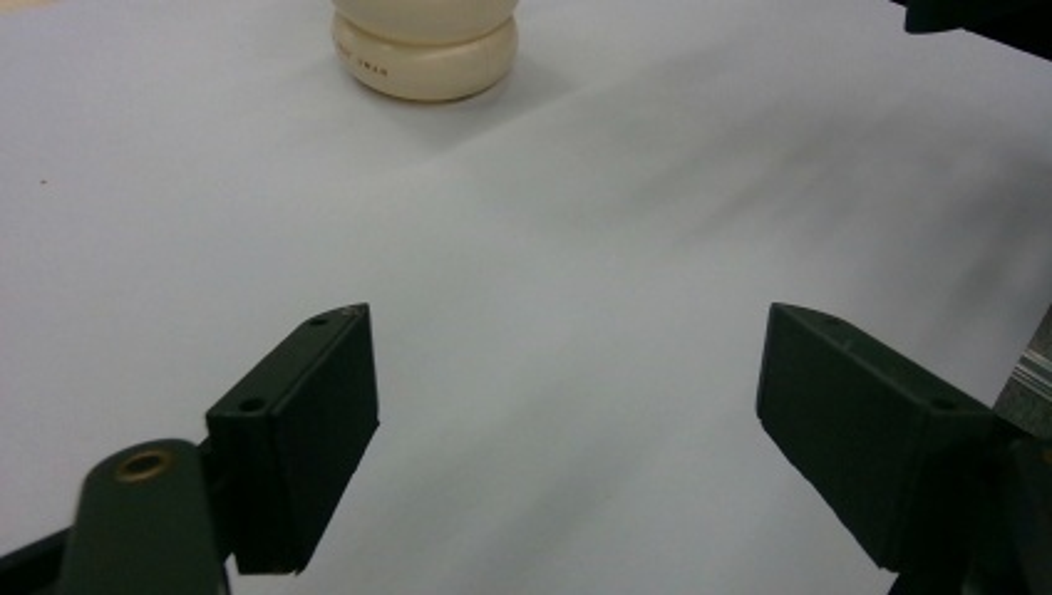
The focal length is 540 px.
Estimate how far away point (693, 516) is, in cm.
17.7
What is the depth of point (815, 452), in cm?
8.6
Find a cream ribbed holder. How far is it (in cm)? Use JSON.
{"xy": [425, 48], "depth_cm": 26.9}
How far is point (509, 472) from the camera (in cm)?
18.0
